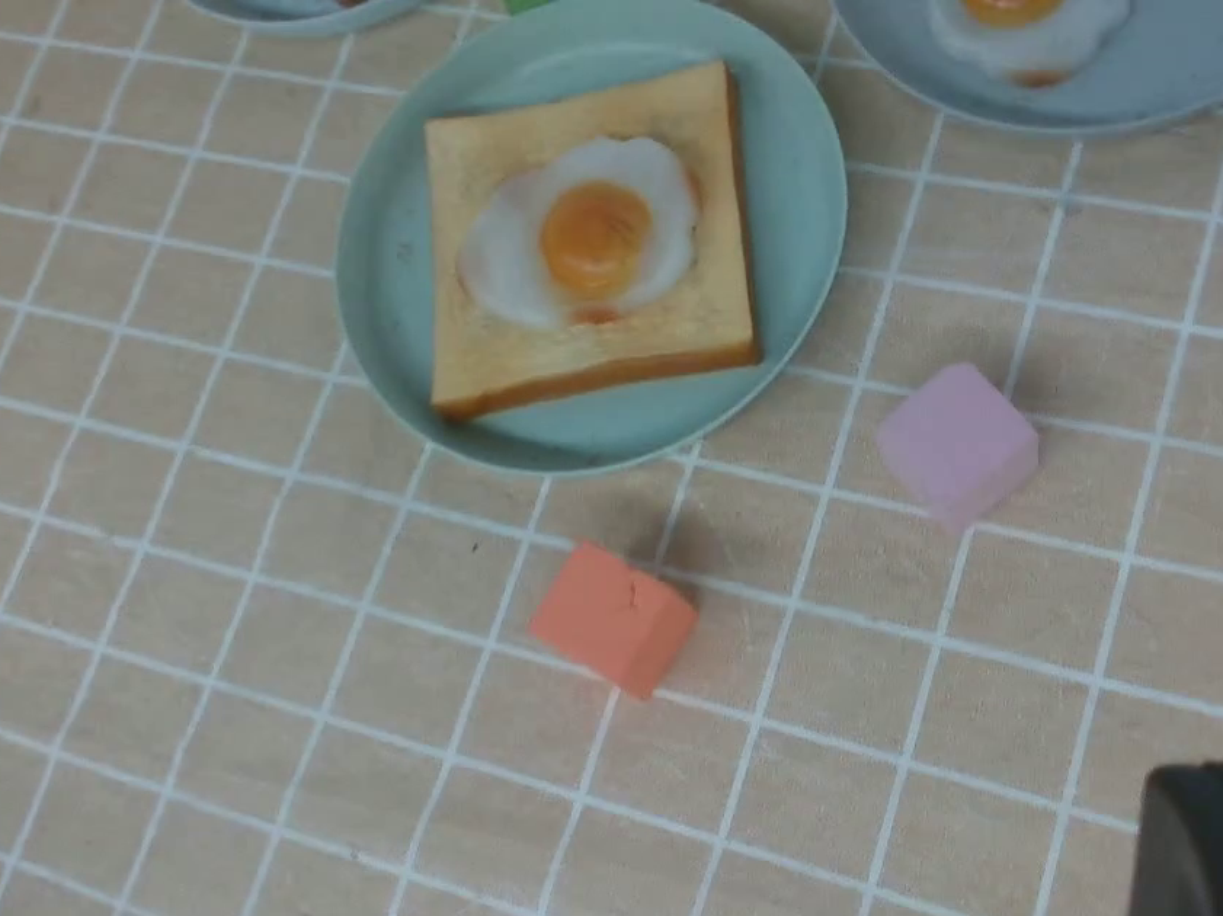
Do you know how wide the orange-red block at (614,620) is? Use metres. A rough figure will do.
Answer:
roughly 0.05 metres
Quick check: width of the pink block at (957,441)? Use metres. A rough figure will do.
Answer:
0.04 metres or so.
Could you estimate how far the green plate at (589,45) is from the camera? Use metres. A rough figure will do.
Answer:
Roughly 0.49 metres.
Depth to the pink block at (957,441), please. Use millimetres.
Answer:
Estimated at 393 millimetres.
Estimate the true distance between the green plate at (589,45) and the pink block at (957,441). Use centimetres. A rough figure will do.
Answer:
~21 centimetres
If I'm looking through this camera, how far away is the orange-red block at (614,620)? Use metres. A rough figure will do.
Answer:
The depth is 0.40 metres.
